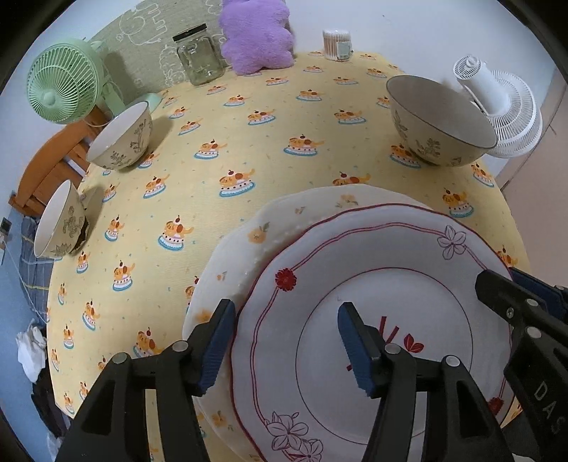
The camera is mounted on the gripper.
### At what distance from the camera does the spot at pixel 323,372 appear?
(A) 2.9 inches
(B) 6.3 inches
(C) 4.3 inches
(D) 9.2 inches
(C)

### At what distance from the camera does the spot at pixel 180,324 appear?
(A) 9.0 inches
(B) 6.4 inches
(B)

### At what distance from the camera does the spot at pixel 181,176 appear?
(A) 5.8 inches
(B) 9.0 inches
(B)

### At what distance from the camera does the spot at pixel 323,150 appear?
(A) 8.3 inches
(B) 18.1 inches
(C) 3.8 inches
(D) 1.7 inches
(A)

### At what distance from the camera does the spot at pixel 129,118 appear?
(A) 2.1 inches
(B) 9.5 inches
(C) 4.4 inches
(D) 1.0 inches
(B)

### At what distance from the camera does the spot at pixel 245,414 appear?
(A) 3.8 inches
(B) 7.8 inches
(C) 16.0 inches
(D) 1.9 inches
(A)

